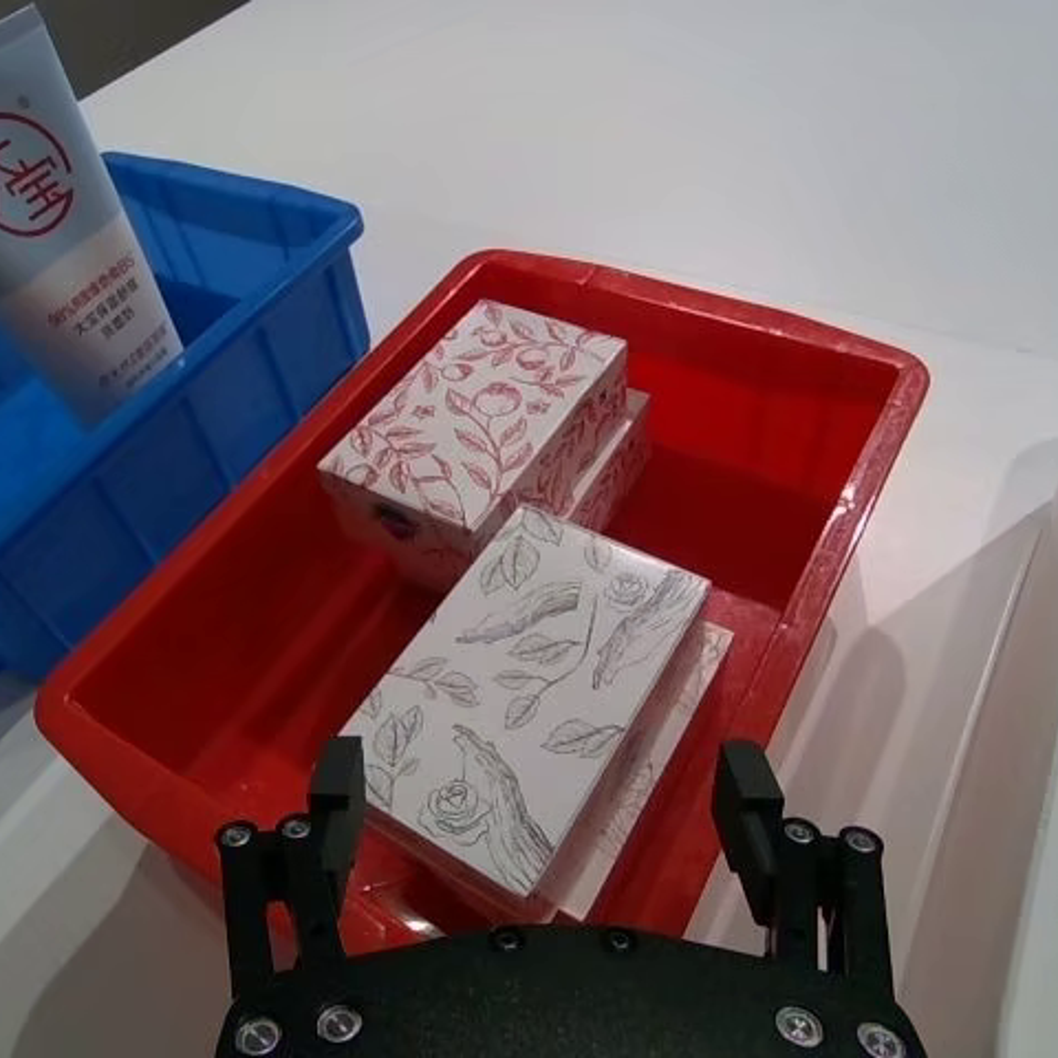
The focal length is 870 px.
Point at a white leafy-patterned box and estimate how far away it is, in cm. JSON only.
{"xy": [494, 728], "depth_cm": 23.5}
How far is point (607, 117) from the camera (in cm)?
58.8
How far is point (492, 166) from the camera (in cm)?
56.6
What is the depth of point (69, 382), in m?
0.335
